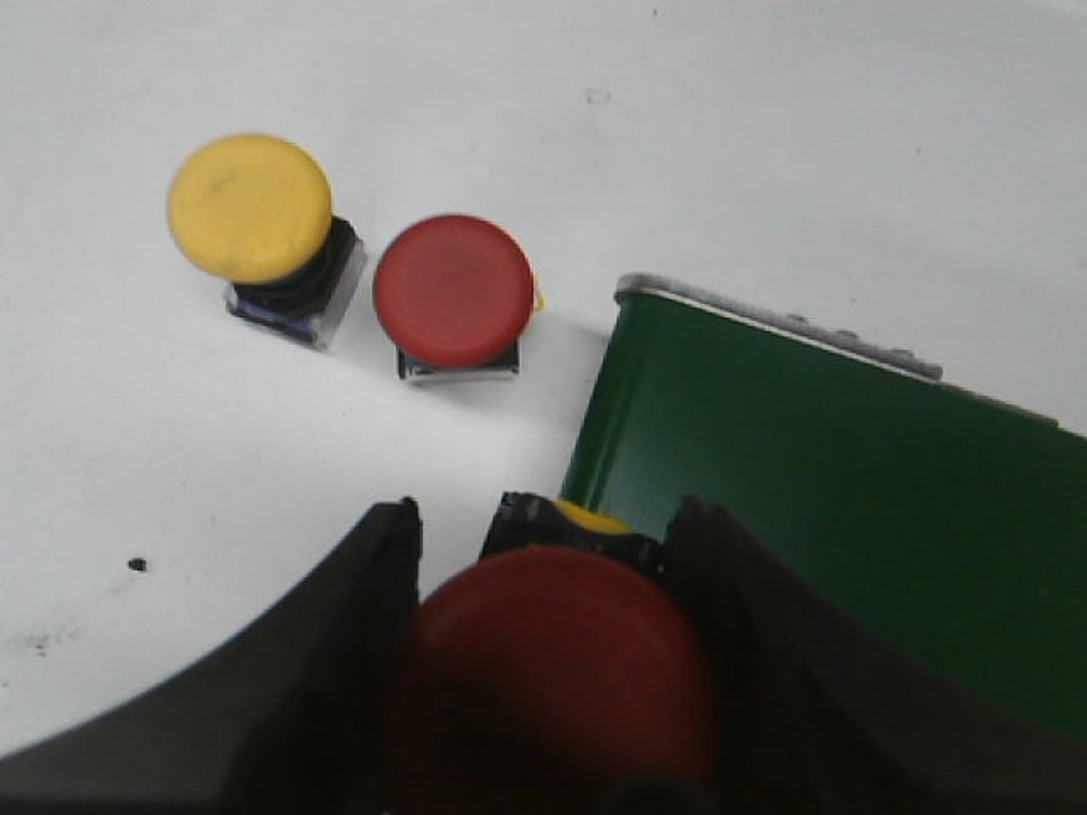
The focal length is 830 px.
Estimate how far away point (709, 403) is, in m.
0.204
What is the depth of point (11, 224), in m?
0.272
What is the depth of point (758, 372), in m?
0.207
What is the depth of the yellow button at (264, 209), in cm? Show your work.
True size ≈ 3.8 cm
Endpoints: (168, 209), (330, 209)
Apparent size = 330 − 168 = 162 px
Depth = focal length × true size / apparent size = 830 × 3.8 / 162 = 19.5 cm
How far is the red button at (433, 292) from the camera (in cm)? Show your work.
True size ≈ 3.8 cm
Endpoints: (374, 292), (532, 292)
Apparent size = 532 − 374 = 158 px
Depth = focal length × true size / apparent size = 830 × 3.8 / 158 = 20.0 cm
